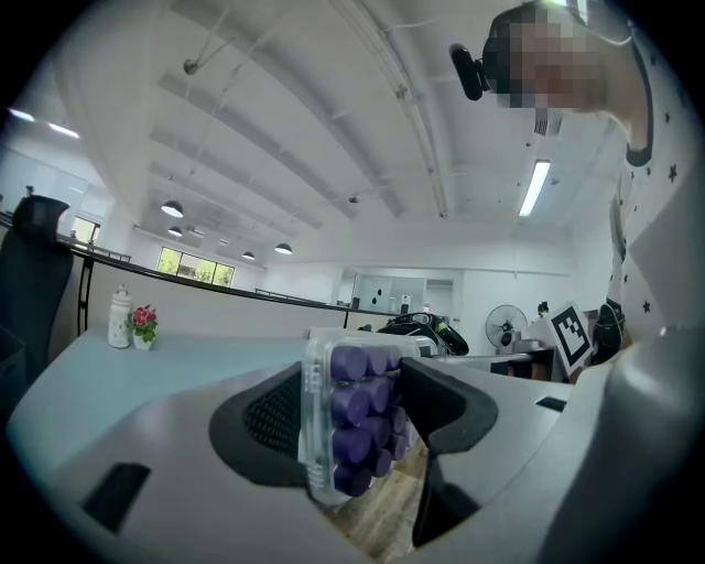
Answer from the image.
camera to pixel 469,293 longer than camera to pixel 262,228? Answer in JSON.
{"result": false}

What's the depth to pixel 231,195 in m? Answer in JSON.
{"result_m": 3.80}

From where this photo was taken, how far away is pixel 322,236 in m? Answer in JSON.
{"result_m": 5.45}

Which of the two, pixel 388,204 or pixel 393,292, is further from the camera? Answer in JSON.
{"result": "pixel 393,292"}

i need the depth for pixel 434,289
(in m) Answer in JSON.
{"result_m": 5.12}

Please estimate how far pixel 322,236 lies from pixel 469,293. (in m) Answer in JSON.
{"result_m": 4.58}

